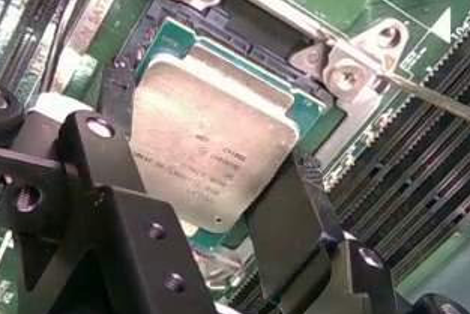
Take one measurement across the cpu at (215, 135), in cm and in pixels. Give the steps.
True size ≈ 4.0 cm
Edges: (136, 89), (276, 171)
Apparent size = sqrt((276 - 136)^2 + (171 - 89)^2) = 162 px
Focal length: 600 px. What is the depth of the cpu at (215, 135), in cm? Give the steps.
Distance from the camera = focal length * true size / apparent size = 600 * 4.0 / 162 = 14.8 cm
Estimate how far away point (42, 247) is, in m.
0.110
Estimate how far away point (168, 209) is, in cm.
9.4
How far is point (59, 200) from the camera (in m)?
0.107
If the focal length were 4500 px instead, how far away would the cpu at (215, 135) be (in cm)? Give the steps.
Distance from the camera = focal length * true size / apparent size = 4500 * 4.0 / 162 = 111.1 cm
